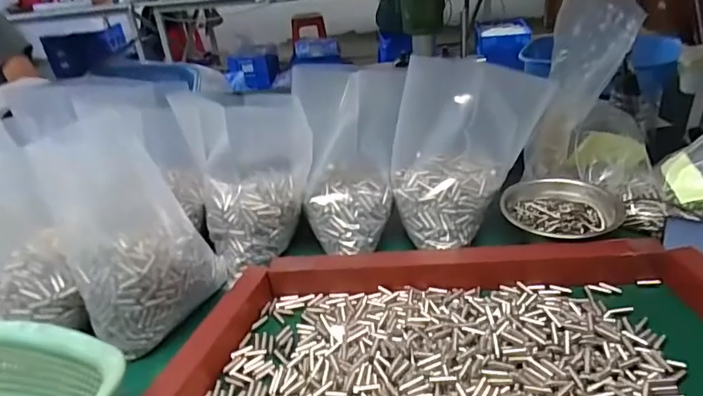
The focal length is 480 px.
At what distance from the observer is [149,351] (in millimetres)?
472

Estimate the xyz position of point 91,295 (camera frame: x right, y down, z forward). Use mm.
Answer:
(-241, 91, 442)

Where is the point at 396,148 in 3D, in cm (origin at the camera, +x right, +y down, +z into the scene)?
(5.2, -5.7, 54.8)

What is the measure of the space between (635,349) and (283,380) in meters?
0.301

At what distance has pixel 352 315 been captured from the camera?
0.475m

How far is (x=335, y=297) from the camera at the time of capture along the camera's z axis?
0.510m

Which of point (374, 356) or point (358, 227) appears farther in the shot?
point (358, 227)

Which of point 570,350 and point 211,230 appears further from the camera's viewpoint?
point 211,230

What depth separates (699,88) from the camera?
0.688 meters

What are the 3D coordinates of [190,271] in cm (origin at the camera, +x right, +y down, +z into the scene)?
(-16.2, 7.4, 47.9)

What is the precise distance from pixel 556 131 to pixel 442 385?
1.155 feet

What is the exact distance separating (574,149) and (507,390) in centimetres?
34.7

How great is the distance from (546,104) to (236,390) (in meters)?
0.452

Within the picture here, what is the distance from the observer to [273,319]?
49.5cm

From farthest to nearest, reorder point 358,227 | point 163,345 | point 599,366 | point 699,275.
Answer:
point 358,227 → point 163,345 → point 699,275 → point 599,366

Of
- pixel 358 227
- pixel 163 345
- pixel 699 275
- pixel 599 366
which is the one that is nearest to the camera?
pixel 599 366

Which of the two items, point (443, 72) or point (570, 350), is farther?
point (443, 72)

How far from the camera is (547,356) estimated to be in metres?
0.397

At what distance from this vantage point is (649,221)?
543mm

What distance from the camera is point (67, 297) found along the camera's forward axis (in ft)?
1.554

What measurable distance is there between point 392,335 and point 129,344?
0.819ft

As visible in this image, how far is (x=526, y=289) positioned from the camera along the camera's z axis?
0.477 m

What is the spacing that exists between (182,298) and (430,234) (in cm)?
27.2
